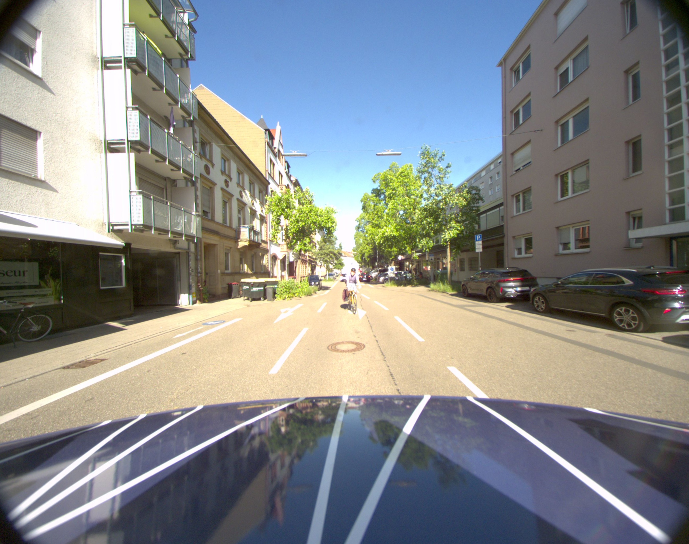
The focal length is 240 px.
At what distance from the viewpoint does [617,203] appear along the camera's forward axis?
383 inches

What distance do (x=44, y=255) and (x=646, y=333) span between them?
15787mm

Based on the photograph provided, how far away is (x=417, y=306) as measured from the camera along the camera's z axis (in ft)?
37.3

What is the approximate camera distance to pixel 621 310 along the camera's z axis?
596 cm

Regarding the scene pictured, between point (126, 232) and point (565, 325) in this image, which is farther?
point (126, 232)

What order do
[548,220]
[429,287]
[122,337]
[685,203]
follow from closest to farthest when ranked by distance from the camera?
1. [122,337]
2. [685,203]
3. [548,220]
4. [429,287]

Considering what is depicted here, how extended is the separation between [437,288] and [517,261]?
17.3 feet

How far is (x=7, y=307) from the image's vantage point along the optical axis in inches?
222

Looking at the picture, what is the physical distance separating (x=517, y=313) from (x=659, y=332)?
3.49 m

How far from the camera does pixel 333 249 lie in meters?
40.8

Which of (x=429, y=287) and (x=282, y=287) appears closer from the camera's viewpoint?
(x=282, y=287)

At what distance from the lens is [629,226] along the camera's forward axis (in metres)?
9.52

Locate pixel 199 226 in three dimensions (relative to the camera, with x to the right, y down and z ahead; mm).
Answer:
(-6840, -2247, 11288)

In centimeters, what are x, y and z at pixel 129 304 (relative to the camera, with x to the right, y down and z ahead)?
(-799, 108, 892)

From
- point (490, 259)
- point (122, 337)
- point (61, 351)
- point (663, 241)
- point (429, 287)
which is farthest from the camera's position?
point (490, 259)

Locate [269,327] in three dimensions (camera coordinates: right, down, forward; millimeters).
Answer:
(-2454, 1705, 7747)

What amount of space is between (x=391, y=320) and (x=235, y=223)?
14594 millimetres

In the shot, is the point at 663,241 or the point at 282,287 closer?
the point at 663,241

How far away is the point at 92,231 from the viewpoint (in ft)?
25.6

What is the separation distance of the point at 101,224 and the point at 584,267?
19522 mm

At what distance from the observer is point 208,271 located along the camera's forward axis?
49.5ft

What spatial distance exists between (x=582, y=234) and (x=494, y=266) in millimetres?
12839

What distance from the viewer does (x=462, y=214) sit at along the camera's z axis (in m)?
17.7
